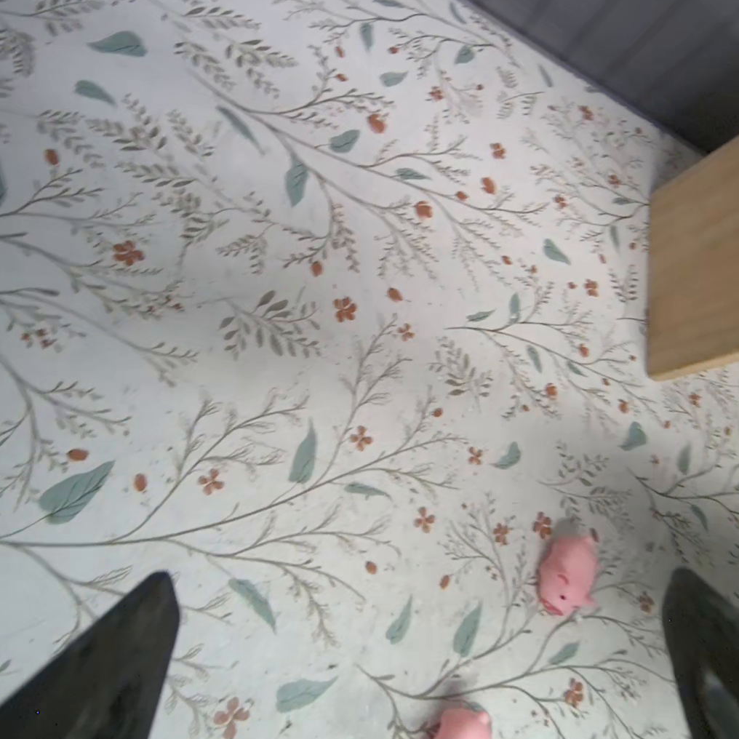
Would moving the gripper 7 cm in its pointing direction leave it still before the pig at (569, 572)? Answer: yep
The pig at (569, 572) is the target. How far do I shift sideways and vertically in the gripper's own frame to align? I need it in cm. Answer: 9.9 cm right, 19.0 cm down
